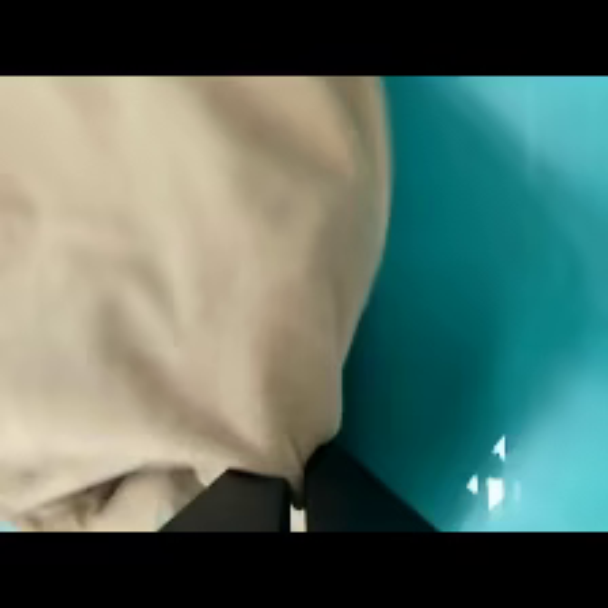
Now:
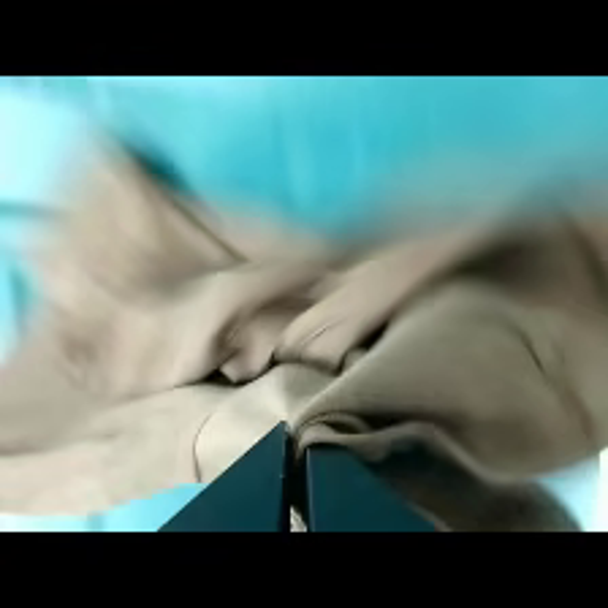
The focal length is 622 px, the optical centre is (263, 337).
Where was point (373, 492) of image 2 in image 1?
on the gripper
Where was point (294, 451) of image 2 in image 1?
on the gripper
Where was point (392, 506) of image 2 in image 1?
on the gripper
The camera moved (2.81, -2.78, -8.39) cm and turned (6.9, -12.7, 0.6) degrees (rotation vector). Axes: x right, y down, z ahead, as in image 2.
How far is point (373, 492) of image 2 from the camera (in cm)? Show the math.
Same point in image 1: it moves with the camera, so can't triangulate
Estimated depth ≈ 12.0 cm
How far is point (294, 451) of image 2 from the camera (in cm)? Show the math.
Same point in image 1: it moves with the camera, so can't triangulate
Estimated depth ≈ 14.9 cm
